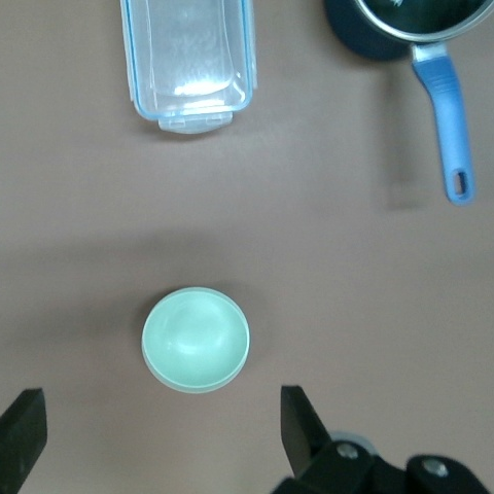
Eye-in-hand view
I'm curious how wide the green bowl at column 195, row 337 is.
14.0 cm
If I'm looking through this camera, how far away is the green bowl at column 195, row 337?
The depth is 54.5 cm.
